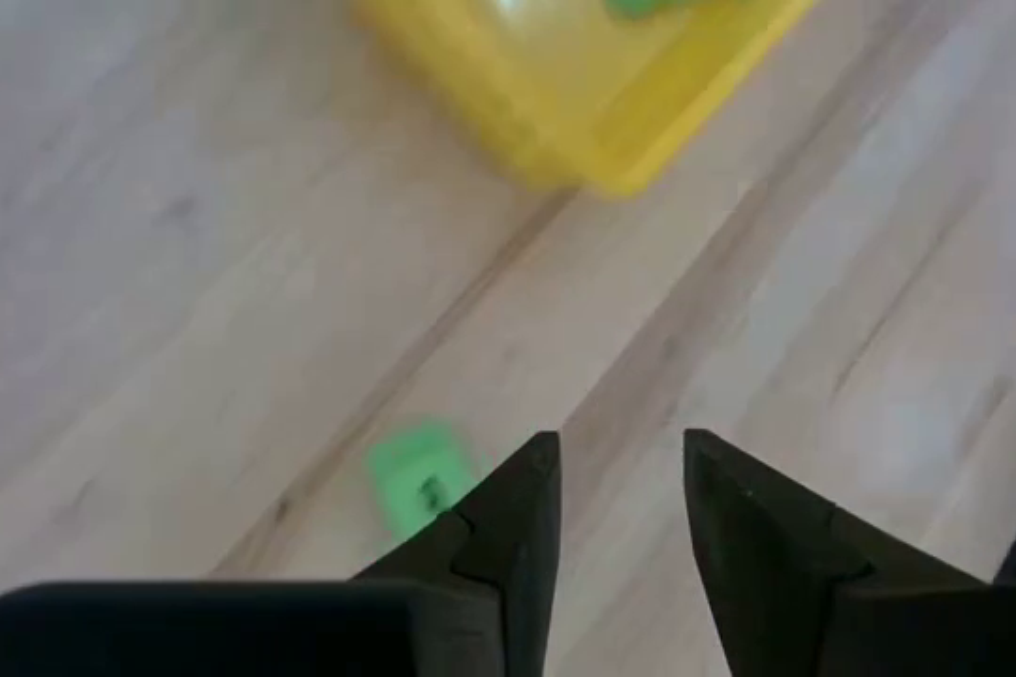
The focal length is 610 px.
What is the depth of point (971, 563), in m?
0.25
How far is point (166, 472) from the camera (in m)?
0.14
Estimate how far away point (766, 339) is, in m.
0.21
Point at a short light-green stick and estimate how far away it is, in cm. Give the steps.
Position in the image: (418, 476)
Edge pixels: (376, 499), (465, 454)
Size in the image = √((465 - 376)² + (499 - 454)²) = 100 px
True size ≈ 2.6 cm
Distance from the camera = focal length · true size / size in the image = 610 · 2.6 / 100 = 15.9 cm
